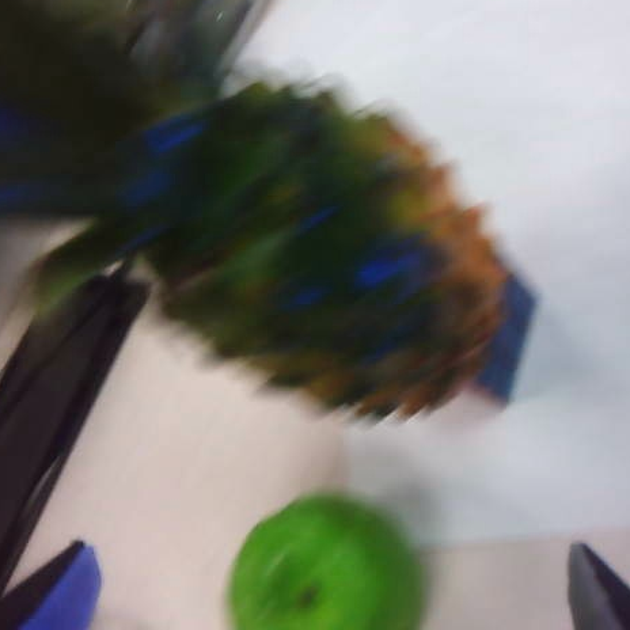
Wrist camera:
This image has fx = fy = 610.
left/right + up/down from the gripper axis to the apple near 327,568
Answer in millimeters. Move the gripper 14 millimetres to the left and 121 millimetres down.
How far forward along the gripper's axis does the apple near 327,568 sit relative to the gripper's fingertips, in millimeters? I'd say 92 millimetres.
